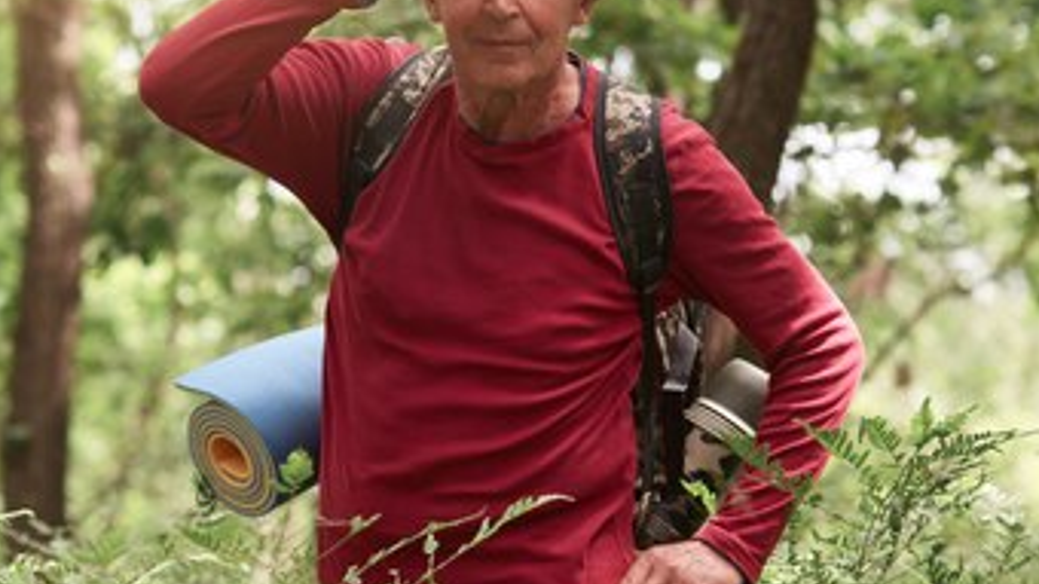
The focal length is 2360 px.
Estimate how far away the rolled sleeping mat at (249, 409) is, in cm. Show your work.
Endpoints: (253, 343), (253, 517)
Real span ≈ 34.7 cm
Span in the image = 517 - 343 = 174 px
Depth = focal length × real span / span in the image = 2360 × 34.7 / 174 = 470.6 cm
